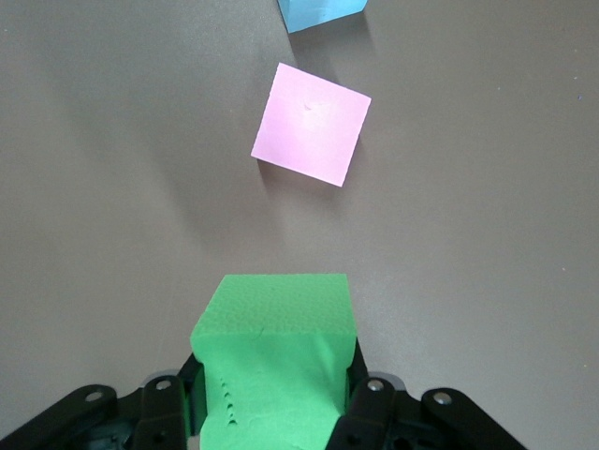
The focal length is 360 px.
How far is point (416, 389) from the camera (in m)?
0.333
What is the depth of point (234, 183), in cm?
29.2
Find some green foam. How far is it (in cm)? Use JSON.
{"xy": [273, 337], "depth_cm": 12.4}
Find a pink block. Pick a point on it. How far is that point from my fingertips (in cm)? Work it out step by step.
Where the fingertips would meet: pixel (279, 366), depth ≈ 16.4 cm
Pink block: pixel (313, 119), depth ≈ 23.0 cm
Ahead = object depth - fingertip depth = 23.0 - 16.4 = 6.6 cm
Right of the fingertips ≈ 1.7 cm
Down from the fingertips ≈ -13.2 cm
Distance = √(ahead² + right² + down²) = √(6.6² + 1.7² + (-13.2)²) = 14.9 cm
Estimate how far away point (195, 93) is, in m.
0.279
